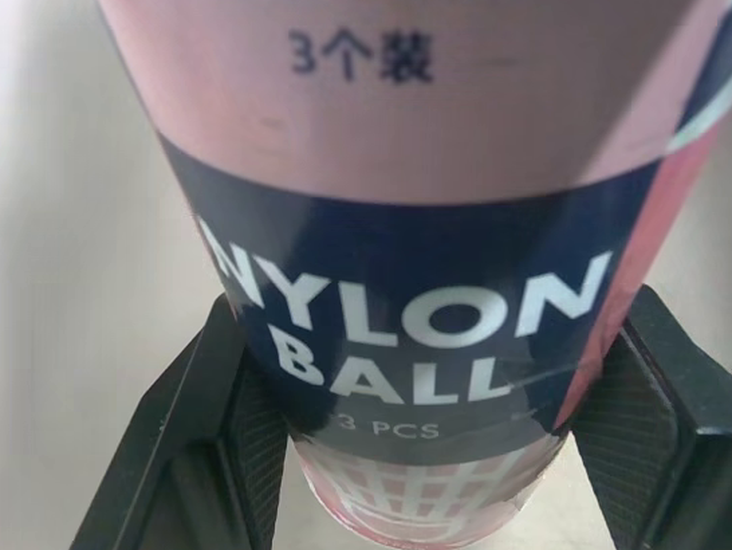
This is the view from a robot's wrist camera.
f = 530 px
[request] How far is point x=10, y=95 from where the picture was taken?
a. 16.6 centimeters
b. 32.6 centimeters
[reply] a
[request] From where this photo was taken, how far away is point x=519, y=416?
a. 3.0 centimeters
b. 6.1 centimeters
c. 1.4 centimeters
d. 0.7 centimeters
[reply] b
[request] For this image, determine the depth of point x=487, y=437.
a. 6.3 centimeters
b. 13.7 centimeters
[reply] a
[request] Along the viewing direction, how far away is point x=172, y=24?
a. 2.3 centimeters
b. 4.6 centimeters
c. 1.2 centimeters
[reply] b
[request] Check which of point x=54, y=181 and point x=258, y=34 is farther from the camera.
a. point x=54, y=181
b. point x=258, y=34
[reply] a
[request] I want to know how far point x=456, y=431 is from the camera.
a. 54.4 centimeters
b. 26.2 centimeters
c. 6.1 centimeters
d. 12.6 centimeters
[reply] c
